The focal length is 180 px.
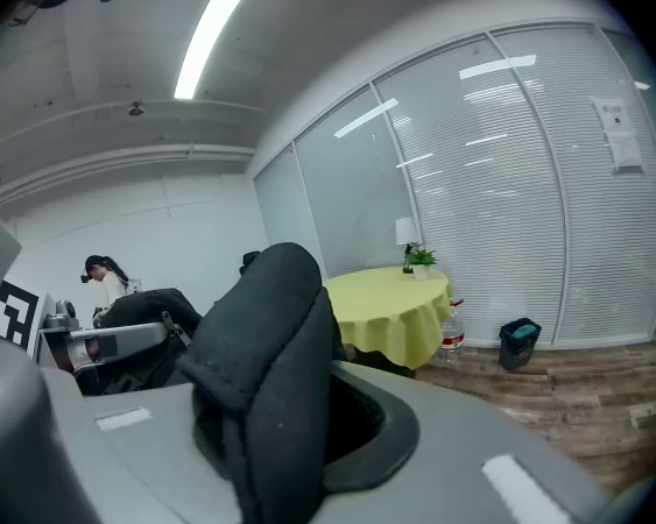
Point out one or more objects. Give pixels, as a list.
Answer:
- thick padded black strap (260, 376)

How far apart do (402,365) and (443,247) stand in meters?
0.986

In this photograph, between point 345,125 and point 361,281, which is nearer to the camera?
point 361,281

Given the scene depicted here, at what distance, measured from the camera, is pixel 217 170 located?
7.878ft

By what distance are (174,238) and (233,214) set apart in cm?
96.9

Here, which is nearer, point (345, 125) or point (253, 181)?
point (345, 125)

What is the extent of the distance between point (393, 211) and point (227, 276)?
237.4 cm

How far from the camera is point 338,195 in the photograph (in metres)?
1.741

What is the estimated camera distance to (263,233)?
111.53 inches

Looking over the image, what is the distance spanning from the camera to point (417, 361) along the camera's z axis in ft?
2.218

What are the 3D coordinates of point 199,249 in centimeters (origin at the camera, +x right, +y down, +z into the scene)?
(-183.4, -19.0, 215.6)

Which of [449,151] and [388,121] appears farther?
[388,121]

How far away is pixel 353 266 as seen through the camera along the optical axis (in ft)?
6.031

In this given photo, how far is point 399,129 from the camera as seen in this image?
121.2 centimetres

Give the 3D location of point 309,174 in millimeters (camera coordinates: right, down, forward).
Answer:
(-201, -1012, 1900)

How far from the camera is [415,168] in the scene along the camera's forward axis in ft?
4.061

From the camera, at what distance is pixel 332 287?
1.354 metres

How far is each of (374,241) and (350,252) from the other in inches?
11.83
